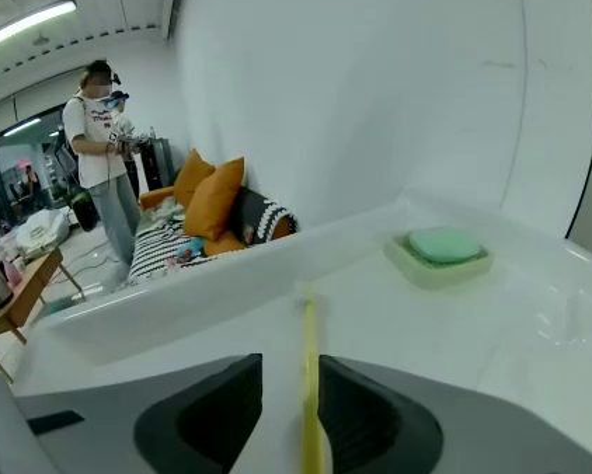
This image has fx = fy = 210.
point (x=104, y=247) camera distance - 198.5 cm.
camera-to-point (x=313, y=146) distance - 52.5 cm.
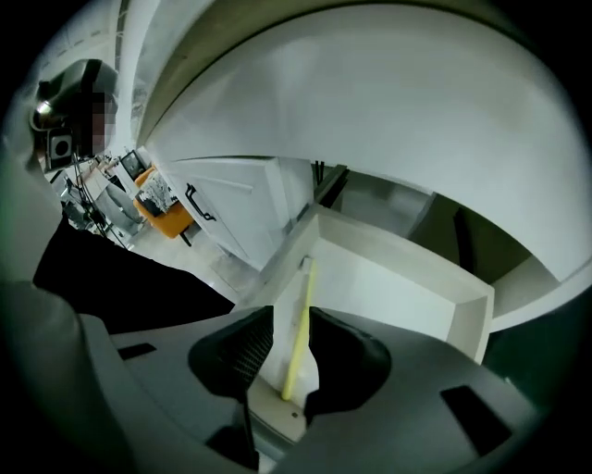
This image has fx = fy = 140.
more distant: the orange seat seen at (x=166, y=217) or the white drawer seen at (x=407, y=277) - The orange seat.
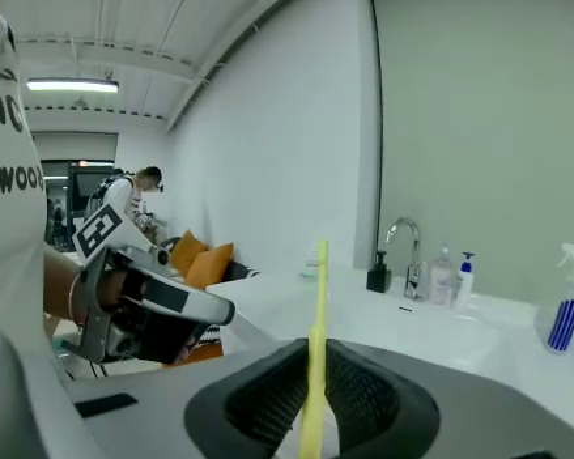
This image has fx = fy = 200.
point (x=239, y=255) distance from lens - 151.0 cm.
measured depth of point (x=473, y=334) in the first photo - 13.2 cm.
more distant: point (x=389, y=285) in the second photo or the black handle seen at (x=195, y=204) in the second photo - The black handle seen at (x=195, y=204) in the second photo.
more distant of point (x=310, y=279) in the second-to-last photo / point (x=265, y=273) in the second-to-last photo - Point (x=310, y=279) in the second-to-last photo.
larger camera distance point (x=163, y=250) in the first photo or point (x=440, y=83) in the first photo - Point (x=163, y=250) in the first photo.
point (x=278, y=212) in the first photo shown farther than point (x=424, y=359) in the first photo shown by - 59.3 cm.
